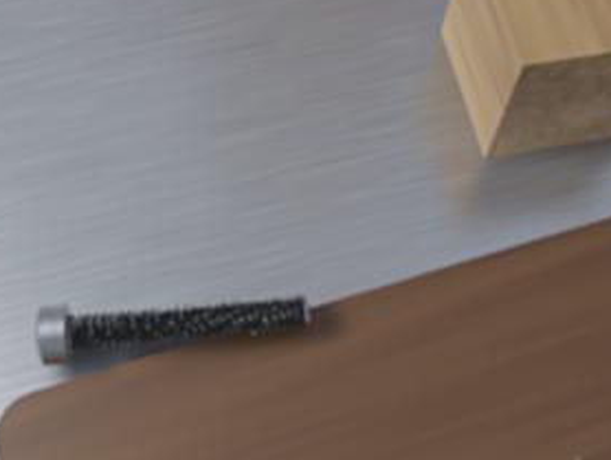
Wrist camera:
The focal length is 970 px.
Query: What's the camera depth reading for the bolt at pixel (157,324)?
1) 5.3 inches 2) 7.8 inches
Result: 2)
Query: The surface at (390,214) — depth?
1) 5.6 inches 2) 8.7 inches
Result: 2)
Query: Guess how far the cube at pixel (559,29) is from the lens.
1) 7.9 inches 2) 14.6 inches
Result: 1)
